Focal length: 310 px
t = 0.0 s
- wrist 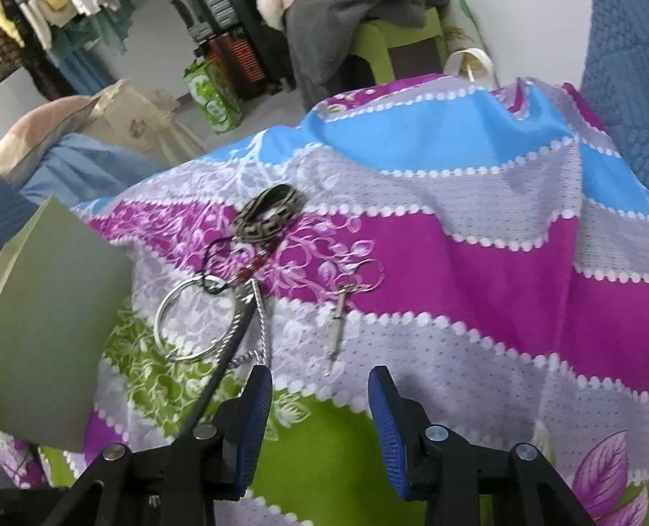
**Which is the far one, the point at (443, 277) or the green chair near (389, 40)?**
the green chair near (389, 40)

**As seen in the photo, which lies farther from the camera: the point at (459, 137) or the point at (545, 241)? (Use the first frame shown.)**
Farther: the point at (459, 137)

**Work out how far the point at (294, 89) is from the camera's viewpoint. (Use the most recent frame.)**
Close to 137.1cm.

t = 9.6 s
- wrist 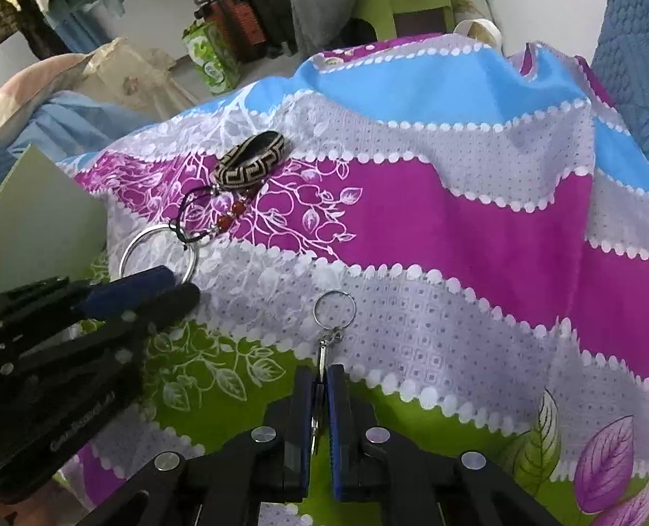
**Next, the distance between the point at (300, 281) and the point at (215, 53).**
About 134.9cm apart.

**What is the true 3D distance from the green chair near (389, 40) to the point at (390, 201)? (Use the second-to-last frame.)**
Straight line: 47.2cm.

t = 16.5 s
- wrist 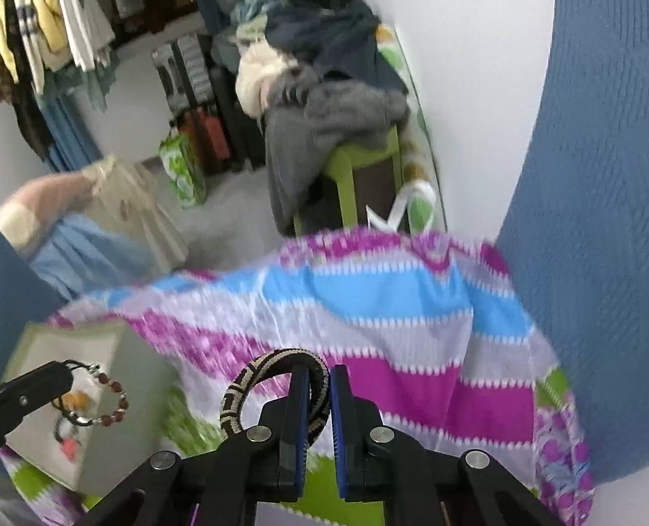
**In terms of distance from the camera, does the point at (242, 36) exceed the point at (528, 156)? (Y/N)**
Y

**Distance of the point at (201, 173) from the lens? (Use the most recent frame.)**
It's 146.1cm away.

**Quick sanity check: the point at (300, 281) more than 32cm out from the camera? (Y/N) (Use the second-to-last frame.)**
N

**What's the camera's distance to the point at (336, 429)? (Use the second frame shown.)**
Approximately 7.8cm.

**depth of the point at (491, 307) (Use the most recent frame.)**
About 32.2cm.

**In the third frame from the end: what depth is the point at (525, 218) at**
Estimated at 15.3cm.

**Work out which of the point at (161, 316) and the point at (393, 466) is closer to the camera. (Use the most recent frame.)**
Looks like the point at (393, 466).

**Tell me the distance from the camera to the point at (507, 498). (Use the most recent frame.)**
Depth: 4.5cm.

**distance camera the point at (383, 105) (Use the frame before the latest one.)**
19.0cm from the camera.

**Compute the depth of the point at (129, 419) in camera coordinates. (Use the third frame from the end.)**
Looks like 14.7cm.

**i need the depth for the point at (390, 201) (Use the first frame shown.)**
About 18.5cm from the camera.

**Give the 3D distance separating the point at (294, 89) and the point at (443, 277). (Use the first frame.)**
Roughly 152.0cm.

